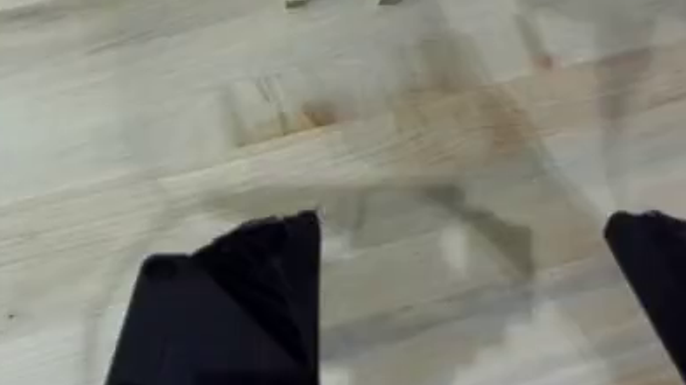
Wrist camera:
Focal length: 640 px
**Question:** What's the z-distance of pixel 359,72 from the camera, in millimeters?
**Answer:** approximately 459 mm

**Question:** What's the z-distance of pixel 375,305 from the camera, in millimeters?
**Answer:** approximately 448 mm

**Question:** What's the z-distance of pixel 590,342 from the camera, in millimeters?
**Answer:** approximately 455 mm

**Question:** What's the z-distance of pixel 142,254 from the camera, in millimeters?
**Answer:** approximately 441 mm

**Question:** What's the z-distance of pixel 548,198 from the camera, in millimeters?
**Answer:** approximately 460 mm

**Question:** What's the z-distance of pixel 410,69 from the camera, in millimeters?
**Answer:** approximately 461 mm

